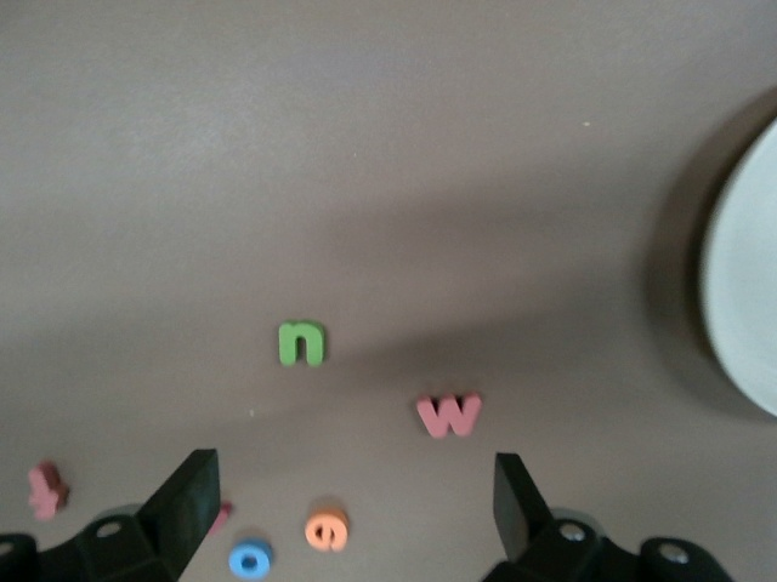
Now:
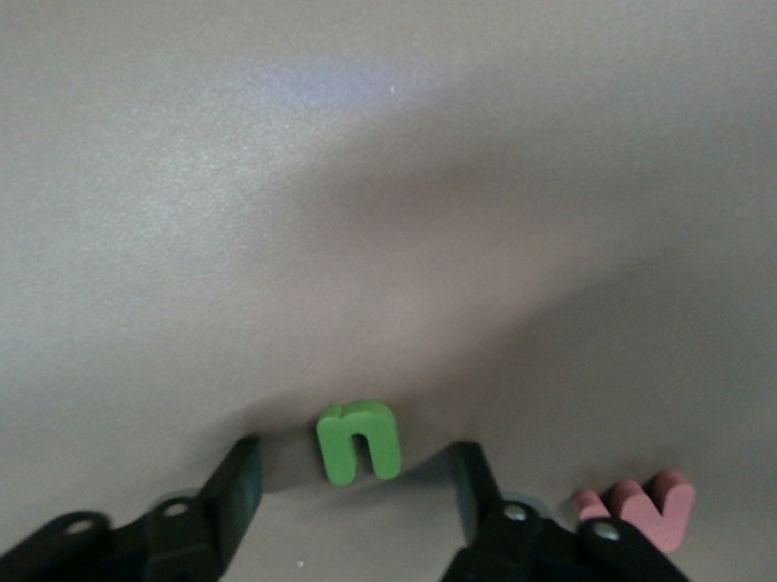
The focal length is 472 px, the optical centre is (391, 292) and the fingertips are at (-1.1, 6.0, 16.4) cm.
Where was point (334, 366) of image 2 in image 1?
[295, 297]
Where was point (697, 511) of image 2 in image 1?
[480, 414]
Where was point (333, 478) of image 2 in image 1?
[282, 360]
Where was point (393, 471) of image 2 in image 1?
[318, 363]
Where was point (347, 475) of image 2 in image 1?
[290, 359]
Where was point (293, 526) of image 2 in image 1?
[251, 387]
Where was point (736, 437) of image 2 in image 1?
[510, 377]
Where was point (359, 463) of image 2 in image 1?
[299, 353]
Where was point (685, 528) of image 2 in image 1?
[472, 422]
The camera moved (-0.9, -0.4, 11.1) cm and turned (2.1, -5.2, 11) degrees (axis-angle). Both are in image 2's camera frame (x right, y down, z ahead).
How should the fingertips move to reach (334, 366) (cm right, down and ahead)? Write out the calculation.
In image 1: (295, 297)
Lens distortion: small
Corrected for the turn = (295, 297) rotated by (-2.1, 5.2, -11) degrees = (343, 328)
Shift in y = 328 - 366 = -38 px
Pixels from centre = 328 - 292 = 36 px
Depth = (focal length × move down - pixels from centre × move ahead) / shift = (472 × (-0.4) - 36 × 11.1) / (-38) = (-188.8 - 399.6) / (-38) = -588.4 / (-38) = 15.5 cm
Right of the camera = (x - centre x) × depth / focal length = (334 - 391) × 15.5 / 472 = -1.9 cm
Down from the camera = (y - centre y) × depth / focal length = (366 - 292) × 15.5 / 472 = 2.4 cm
From the fingertips = (right, down, depth) - fingertips = (-1.9, 2.4, 15.5) - (-1.1, 6.0, 16.4) = (-0.8, -3.6, -0.9) cm
Between the fingers? no
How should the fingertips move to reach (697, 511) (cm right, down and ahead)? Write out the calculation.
In image 1: (480, 414)
Lens distortion: small
Corrected for the turn = (480, 414) rotated by (-2.1, 5.2, -11) degrees = (550, 412)
Shift in x = 550 - 697 = -147 px
Pixels from centre = 550 - 391 = 159 px
Depth = (focal length × move right - pixels from centre × move ahead) / shift = (472 × (-0.9) - 159 × 11.1) / (-147) = (-424.8 - 1764.9) / (-147) = -2189.7 / (-147) = 14.9 cm
Right of the camera ≈ 9.8 cm
Down from the camera ≈ 7.0 cm
From the fingertips = (right, down, depth) - fingertips = (9.8, 7.0, 14.9) - (-1.1, 6.0, 16.4) = (10.9, 1.0, -1.5) cm
Between the fingers? no
